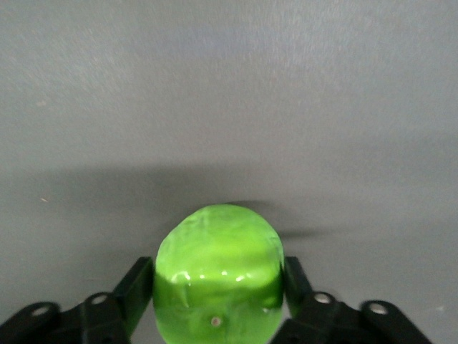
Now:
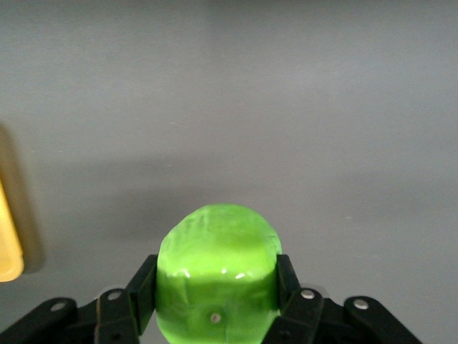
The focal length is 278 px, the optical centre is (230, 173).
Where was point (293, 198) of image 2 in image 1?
[319, 269]
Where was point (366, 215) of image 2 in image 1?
out of view
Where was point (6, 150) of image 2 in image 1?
out of view
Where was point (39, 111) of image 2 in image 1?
out of view
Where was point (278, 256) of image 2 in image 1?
on the gripper
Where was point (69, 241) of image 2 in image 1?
out of view
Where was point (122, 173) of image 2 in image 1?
out of view
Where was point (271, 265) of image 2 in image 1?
moved
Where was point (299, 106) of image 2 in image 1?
[333, 49]
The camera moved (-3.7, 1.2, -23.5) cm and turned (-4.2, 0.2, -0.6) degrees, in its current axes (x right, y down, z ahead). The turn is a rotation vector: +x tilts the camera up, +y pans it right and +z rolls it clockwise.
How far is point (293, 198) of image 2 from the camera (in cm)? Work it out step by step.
Match in image 1: (319, 269)
Lens distortion: small
Without the rotation = (319, 269) rotated by (4.2, -0.2, 0.6) degrees = (315, 248)
Shift in y = 248 - 198 = 50 px
Pixels from centre = 248 - 173 = 75 px
Depth = (focal length × move down - pixels from centre × move ahead) / shift = (278 × 1.2 - 75 × (-23.5)) / 50 = (333.6 - (-1762.5)) / 50 = 2096.1 / 50 = 41.9 cm
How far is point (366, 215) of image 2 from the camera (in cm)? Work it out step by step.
Match in image 1: out of view, so can't triangulate
Depth by eye ≈ 43.1 cm
